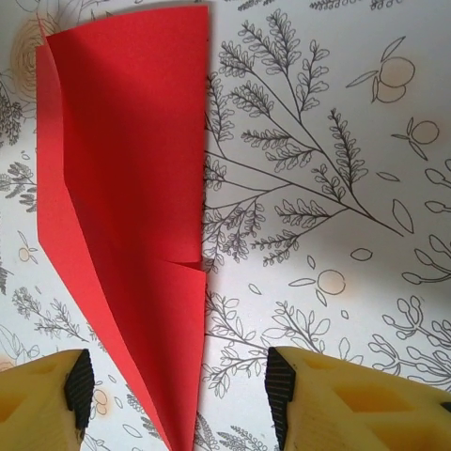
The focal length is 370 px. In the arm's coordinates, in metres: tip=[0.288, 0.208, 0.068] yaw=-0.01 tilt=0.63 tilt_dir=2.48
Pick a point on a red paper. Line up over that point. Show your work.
Red paper: pixel (121, 85)
Spot straight below the gripper: (252, 306)
Gap right in the picture ≈ -0.054 m
Gap up in the picture ≈ 0.090 m
Picture right, in the arm's axes = (cos(yaw), sin(yaw)) = (cos(-0.01), sin(-0.01)) = (1.000, -0.010)
Picture up, in the arm's axes = (-sin(yaw), cos(yaw)) = (0.010, 1.000)
Move = gap right × picture right + gap up × picture up = -0.054 × (1.000, -0.010) + 0.090 × (0.010, 1.000) = (-0.053, 0.091) m
Target = tip + move = (0.288, 0.208) + (-0.053, 0.091) = (0.235, 0.299) m
Distance to move = √((-0.053)² + 0.091²) = 0.105 m
Already lined up (within 0.02 m)? 0.105 ≥ 0.02, so no
